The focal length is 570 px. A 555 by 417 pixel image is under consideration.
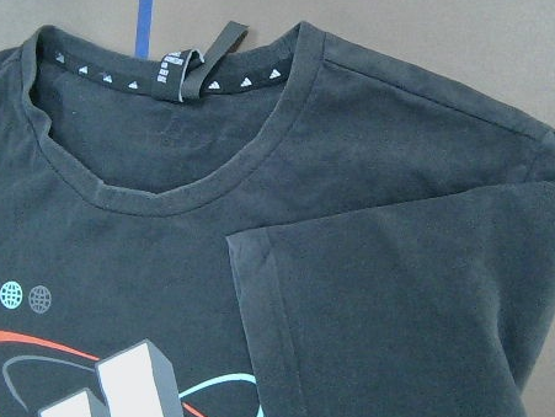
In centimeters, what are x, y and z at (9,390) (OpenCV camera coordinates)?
(-17.3, 11.7, 36.9)

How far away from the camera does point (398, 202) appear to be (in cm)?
31.1

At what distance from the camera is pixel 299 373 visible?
31.3 cm

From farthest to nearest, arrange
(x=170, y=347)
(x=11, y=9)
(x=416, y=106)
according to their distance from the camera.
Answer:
(x=11, y=9), (x=170, y=347), (x=416, y=106)

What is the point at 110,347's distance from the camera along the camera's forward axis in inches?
13.83

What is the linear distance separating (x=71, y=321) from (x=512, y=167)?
0.276m

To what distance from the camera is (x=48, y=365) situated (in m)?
0.363

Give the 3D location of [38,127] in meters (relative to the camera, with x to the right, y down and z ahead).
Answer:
(-0.158, -0.054, 0.378)

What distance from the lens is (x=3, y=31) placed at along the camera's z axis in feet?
1.327

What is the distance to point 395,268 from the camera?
0.998ft

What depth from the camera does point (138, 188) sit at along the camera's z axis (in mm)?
358

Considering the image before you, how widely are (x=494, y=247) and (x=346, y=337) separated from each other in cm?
9.0

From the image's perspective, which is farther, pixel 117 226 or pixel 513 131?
pixel 117 226

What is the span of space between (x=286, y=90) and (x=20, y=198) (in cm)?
19.4

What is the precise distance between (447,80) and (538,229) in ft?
0.303

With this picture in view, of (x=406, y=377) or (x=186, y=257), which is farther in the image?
(x=186, y=257)

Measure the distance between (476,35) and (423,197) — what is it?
0.314 ft

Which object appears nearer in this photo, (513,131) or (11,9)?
(513,131)

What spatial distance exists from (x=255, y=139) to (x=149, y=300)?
0.117 metres

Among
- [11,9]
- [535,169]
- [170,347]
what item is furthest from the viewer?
[11,9]

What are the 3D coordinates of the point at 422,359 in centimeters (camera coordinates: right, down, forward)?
(7.5, 7.8, 29.4)

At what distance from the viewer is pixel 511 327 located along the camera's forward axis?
28.3 cm

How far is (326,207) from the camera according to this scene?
322 millimetres
